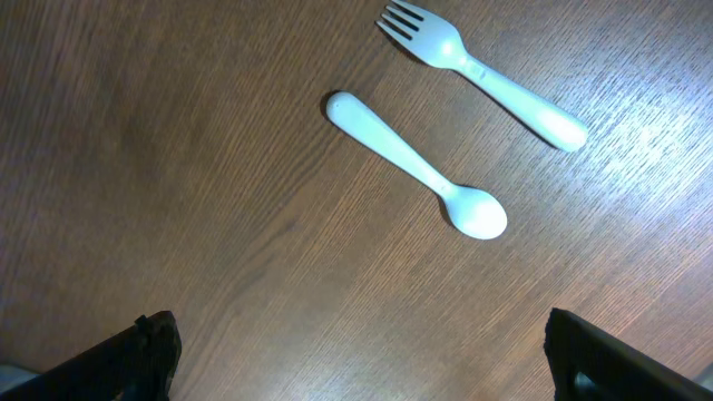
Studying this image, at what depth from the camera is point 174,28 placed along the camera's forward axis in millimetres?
229

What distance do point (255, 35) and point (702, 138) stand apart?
0.31 meters

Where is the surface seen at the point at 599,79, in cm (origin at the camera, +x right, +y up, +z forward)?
(16.3, 7.9, 23.6)

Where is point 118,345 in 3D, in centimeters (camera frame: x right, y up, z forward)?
(-5.0, -3.1, 7.6)

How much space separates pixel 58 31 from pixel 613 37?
0.35m

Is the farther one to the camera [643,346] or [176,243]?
[643,346]

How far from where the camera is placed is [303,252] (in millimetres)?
282

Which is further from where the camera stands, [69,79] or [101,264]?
[101,264]

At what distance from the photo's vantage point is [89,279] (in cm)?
29.2

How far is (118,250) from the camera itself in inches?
11.13

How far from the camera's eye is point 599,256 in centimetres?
28.1

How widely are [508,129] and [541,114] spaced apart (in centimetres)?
2.2

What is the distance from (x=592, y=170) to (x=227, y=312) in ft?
0.99

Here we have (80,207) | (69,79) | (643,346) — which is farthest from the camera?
(643,346)

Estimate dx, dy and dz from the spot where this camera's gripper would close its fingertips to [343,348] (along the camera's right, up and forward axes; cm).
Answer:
(-0.8, -9.4, 21.8)

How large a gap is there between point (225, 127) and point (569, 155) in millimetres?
242

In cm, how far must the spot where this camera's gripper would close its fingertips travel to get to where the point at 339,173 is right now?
17.3

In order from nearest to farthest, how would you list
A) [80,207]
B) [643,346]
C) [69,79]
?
[69,79]
[80,207]
[643,346]

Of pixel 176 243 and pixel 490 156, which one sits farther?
pixel 176 243

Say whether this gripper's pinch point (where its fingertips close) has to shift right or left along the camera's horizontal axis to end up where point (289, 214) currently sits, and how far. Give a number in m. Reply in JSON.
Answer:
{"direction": "left", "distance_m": 0.048}

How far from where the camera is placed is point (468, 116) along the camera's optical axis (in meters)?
0.24

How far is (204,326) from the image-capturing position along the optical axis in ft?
1.01

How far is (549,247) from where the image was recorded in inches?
10.96

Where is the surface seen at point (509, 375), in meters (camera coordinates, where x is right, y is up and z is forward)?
(0.140, -0.159, 0.322)

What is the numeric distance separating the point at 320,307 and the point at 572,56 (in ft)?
0.84

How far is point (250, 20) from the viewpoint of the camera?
227mm

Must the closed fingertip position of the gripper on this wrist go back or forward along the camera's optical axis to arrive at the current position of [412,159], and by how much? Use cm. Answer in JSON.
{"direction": "forward", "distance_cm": 15.9}
